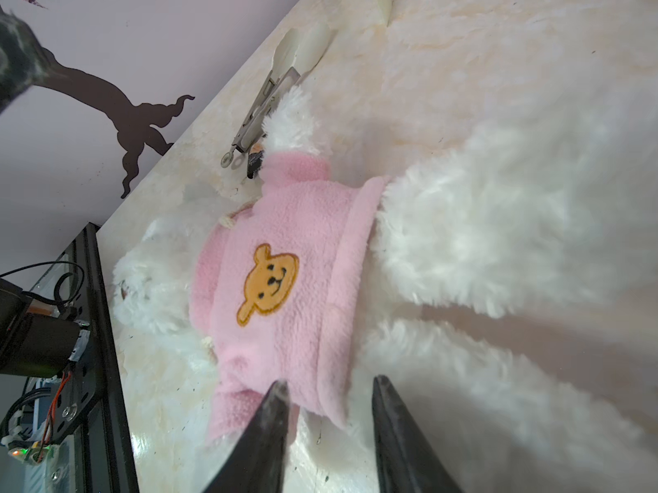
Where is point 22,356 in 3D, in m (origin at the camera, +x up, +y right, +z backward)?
(-0.108, -0.320, -0.294)

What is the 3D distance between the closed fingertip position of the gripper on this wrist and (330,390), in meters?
0.022

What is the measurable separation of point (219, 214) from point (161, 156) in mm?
542

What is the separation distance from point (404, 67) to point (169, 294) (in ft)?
1.040

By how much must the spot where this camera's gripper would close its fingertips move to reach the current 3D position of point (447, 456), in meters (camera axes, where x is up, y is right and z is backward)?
(-0.015, 0.038, 0.008)

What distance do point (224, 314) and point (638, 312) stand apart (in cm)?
20.8

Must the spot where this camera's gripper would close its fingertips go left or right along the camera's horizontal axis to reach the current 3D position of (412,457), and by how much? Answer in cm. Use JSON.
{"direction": "right", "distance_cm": 2.0}

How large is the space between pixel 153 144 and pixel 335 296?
2.088ft

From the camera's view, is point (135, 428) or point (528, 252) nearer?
point (528, 252)

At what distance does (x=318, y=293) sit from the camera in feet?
0.406

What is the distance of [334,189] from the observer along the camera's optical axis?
5.83 inches

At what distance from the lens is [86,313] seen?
1.247 ft

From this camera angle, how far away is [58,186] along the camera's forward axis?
51.9 centimetres

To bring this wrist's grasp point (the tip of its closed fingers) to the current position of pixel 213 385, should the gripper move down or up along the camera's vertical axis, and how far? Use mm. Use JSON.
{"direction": "down", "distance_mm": 66}

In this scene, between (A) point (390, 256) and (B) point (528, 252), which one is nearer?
(B) point (528, 252)

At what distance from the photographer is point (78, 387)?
315mm

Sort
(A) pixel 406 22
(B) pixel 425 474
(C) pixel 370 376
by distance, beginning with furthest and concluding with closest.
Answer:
1. (A) pixel 406 22
2. (C) pixel 370 376
3. (B) pixel 425 474

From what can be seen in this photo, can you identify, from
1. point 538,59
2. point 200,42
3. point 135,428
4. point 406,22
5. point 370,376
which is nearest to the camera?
point 370,376

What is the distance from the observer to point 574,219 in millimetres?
77

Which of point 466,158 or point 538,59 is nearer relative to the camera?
point 466,158

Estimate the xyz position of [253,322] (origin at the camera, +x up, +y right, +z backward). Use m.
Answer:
(-0.034, -0.036, -0.133)

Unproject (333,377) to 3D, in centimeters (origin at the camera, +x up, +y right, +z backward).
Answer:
(-5.0, 0.2, -11.6)

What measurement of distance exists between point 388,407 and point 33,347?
40.5 cm

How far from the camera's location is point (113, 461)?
26.0 centimetres

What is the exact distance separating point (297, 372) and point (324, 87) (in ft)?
1.167

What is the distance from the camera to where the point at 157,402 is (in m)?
0.267

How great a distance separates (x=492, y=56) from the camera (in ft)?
0.834
